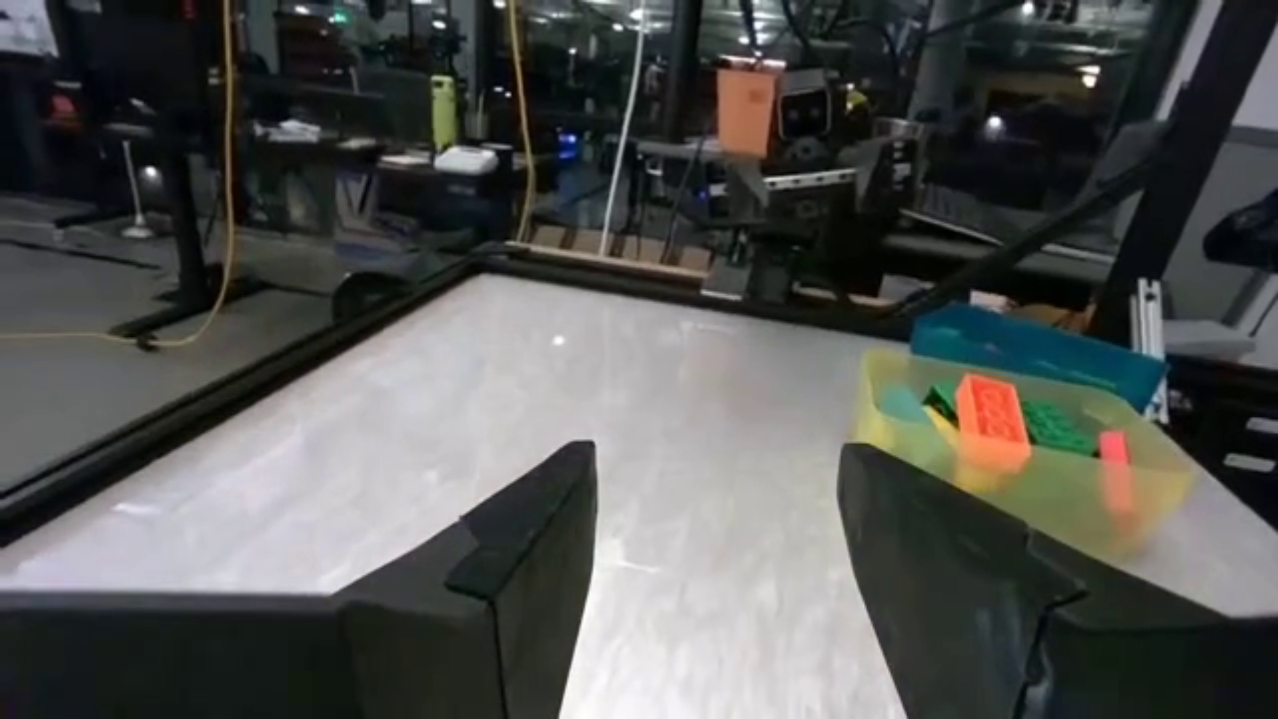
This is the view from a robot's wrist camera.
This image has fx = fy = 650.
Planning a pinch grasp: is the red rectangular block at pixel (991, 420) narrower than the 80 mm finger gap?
Yes.

